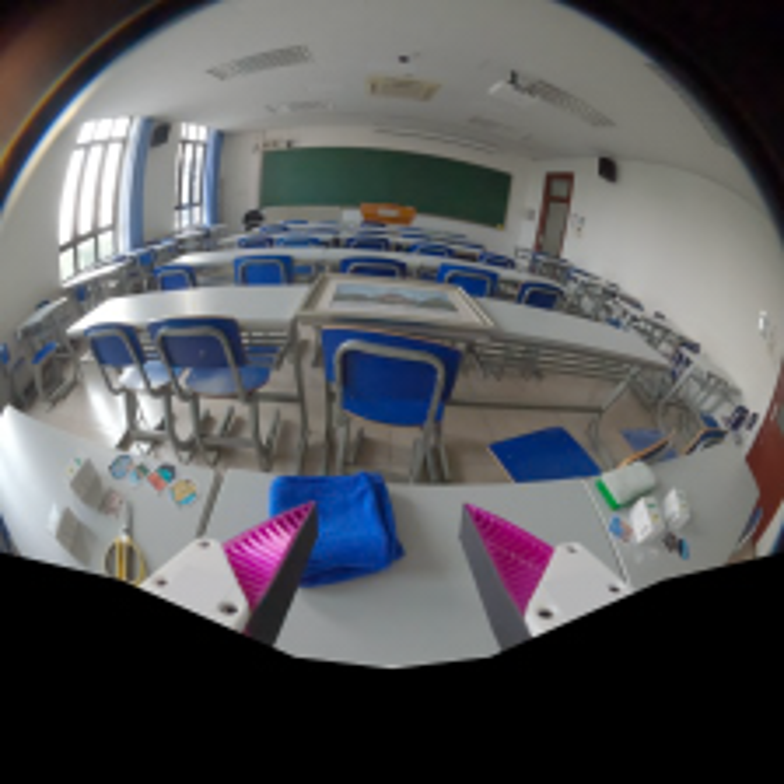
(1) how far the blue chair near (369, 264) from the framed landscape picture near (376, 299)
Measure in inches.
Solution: I get 25.2 inches.
